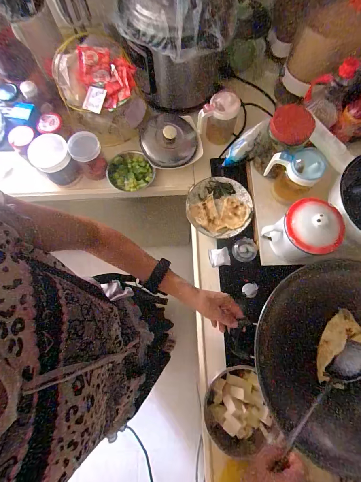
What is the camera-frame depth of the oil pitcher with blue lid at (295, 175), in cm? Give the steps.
Opposite edges: (274, 194), (322, 153)
True size parallel to the image plane ≈ 15.5 cm
Size in the image = √((322 − 274)² + (194 − 153)²) = 63 px
Focal length ≈ 240 px
Distance = focal length × true size ÷ size in the image = 240 × 15.5 ÷ 63 = 59.0 cm
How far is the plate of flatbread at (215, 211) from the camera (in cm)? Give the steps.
Opposite edges: (185, 207), (253, 207)
True size parallel to the image plane ≈ 19.0 cm
Size in the image = 253 − 185 = 68 px
Distance = focal length × true size ÷ size in the image = 240 × 19.0 ÷ 68 = 67.1 cm
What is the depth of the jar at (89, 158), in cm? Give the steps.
Opposite edges: (77, 132), (101, 180)
True size parallel to the image plane ≈ 14.9 cm
Size in the image = √((101 − 77)² + (180 − 132)²) = 54 px
Distance = focal length × true size ÷ size in the image = 240 × 14.9 ÷ 54 = 66.2 cm
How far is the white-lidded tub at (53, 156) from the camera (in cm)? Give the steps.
Opposite edges: (33, 140), (78, 178)
True size parallel to the image plane ≈ 16.2 cm
Size in the image = √((78 − 33)² + (178 − 140)²) = 59 px
Distance = focal length × true size ÷ size in the image = 240 × 16.2 ÷ 59 = 65.9 cm
